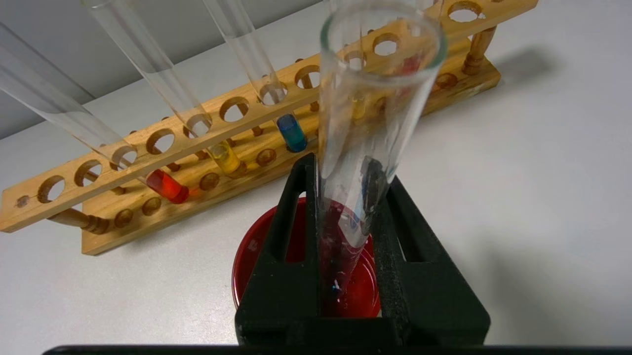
which is deeper the wooden rack near (147, 162) or the red-liquid tube near (168, 185)
red-liquid tube

which is deeper point (29, 279) or point (104, 104)
point (104, 104)

which is deeper the blue-liquid tube near (293, 134) or point (298, 311)
blue-liquid tube near (293, 134)

which is deeper point (246, 50) or point (177, 22)
point (177, 22)

which is deeper point (496, 44) or point (627, 189)
point (496, 44)

Say how far the red-liquid tube near (168, 185) is from point (496, 44). (in centimeters)
34.3

